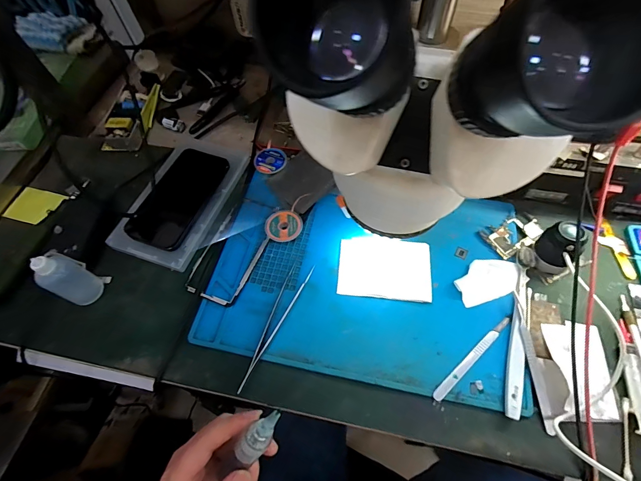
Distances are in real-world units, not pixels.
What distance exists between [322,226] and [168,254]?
0.187 m

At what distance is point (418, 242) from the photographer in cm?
40.4

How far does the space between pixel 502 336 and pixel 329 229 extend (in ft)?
0.736

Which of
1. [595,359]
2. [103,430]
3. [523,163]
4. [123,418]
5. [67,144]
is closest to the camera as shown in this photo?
[523,163]

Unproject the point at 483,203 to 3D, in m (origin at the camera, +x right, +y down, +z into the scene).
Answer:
(0.214, -0.048, 0.436)

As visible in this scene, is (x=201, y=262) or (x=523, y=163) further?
(x=201, y=262)

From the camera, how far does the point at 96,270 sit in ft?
1.321

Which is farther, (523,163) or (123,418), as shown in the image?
(123,418)

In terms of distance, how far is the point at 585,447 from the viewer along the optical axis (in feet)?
0.973

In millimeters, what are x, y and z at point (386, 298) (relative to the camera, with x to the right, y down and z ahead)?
(74, 65, 378)

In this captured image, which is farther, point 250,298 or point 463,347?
point 250,298

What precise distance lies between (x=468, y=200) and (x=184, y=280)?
0.373 meters

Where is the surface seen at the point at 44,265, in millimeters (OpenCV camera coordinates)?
(-274, 25, 333)

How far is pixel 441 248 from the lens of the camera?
40.3cm

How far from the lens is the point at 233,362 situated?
0.349 m

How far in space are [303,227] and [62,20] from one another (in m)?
0.464

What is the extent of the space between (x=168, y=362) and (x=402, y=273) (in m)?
0.273

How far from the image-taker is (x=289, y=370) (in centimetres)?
33.8

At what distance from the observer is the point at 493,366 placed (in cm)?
33.5

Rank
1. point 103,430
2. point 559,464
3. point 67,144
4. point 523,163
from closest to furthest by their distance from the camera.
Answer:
point 523,163 < point 559,464 < point 67,144 < point 103,430

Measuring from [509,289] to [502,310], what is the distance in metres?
0.025

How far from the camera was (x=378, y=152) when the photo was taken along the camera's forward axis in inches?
7.63

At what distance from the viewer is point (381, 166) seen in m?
0.200
